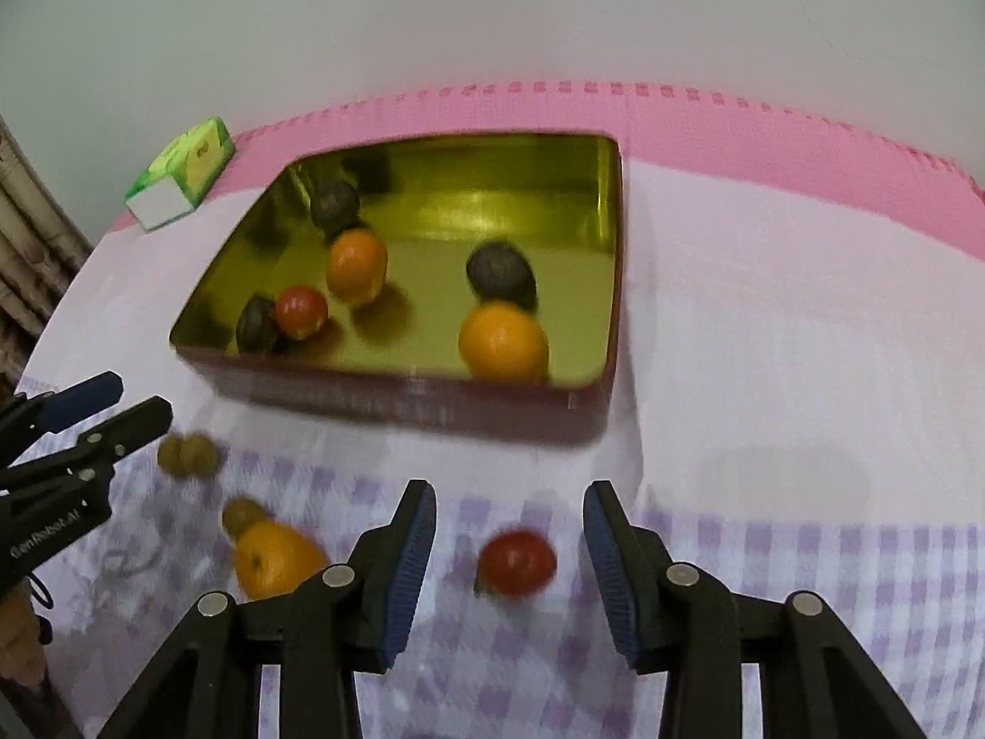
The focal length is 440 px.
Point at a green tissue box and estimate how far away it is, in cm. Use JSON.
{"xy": [182, 174], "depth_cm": 33.5}
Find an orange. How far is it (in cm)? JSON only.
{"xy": [504, 344], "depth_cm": 18.1}
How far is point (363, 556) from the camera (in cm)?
8.4
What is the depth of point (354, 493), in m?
0.19
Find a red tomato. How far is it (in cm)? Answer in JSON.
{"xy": [299, 309], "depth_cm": 21.9}
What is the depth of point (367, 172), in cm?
28.0
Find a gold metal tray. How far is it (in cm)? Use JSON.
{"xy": [441, 194], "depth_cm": 29.0}
